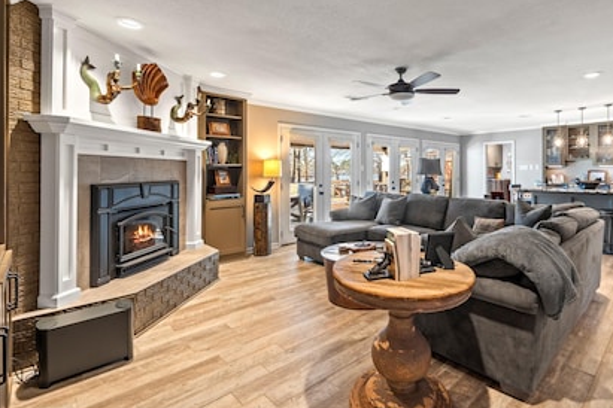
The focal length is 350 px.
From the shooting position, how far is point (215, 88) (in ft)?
16.7

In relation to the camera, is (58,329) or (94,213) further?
(94,213)

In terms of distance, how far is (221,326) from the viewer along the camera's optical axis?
3.24 meters

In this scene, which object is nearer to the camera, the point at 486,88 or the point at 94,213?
the point at 94,213

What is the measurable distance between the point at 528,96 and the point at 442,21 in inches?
129

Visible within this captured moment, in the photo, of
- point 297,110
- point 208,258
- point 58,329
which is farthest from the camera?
point 297,110

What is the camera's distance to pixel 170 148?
421 centimetres

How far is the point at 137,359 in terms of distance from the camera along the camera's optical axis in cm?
282

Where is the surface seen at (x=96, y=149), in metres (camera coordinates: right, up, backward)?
(-1.66, 0.48, -3.26)

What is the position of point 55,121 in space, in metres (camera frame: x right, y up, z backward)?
(-1.69, 0.61, -2.80)

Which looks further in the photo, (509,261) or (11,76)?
(11,76)

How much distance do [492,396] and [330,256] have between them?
1.79 m

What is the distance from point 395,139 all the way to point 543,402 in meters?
6.65

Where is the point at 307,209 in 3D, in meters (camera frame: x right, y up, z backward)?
(0.11, -0.06, -6.65)

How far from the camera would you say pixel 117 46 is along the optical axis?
11.5 ft

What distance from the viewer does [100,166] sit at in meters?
3.40

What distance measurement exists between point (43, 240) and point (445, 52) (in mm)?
3605

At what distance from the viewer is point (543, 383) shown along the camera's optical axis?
205cm

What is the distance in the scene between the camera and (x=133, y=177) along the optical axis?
3772mm

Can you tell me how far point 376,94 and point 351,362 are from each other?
11.3 feet

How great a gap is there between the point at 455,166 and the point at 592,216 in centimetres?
681

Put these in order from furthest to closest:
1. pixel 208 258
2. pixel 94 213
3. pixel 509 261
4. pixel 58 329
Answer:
pixel 208 258, pixel 94 213, pixel 58 329, pixel 509 261

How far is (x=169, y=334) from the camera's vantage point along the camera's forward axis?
317 cm
